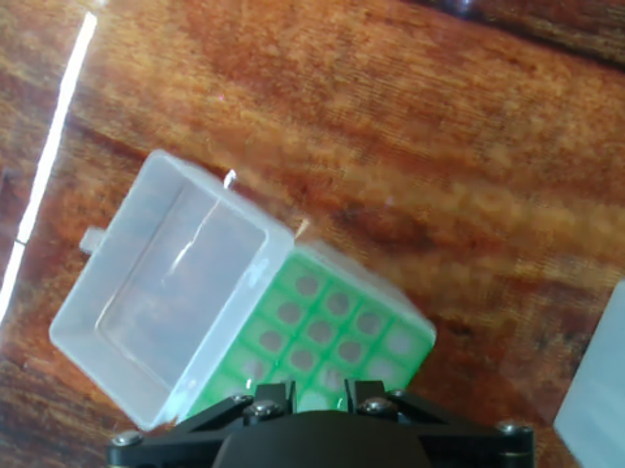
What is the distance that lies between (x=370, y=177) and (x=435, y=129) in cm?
5.6

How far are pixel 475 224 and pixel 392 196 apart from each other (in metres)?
0.06

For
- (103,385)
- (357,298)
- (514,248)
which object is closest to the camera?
(357,298)

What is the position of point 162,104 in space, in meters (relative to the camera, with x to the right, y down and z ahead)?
(-0.106, -0.091, 0.418)

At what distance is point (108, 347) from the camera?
397mm

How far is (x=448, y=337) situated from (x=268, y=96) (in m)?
0.21

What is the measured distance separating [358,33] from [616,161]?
7.79 inches

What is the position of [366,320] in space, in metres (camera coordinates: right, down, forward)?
(0.026, 0.042, 0.284)

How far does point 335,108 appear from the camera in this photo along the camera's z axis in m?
0.41

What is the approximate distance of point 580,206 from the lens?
1.320 feet

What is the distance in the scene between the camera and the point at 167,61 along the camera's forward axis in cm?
41.5

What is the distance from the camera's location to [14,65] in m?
0.42

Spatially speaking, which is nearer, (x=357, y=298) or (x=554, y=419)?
(x=357, y=298)

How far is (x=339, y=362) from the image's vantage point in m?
0.29

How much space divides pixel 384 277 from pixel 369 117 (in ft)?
0.37

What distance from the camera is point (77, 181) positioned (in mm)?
426

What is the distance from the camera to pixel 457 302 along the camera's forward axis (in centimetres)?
41.3

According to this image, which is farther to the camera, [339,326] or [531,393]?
[531,393]

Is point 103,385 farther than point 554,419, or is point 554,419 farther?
point 554,419

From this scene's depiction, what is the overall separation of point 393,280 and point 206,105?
0.18 metres

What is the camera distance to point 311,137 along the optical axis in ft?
1.35

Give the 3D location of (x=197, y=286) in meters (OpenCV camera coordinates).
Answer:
(-0.076, 0.035, 0.394)

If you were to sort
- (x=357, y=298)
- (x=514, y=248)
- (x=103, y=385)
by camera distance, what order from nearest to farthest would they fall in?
(x=357, y=298)
(x=103, y=385)
(x=514, y=248)
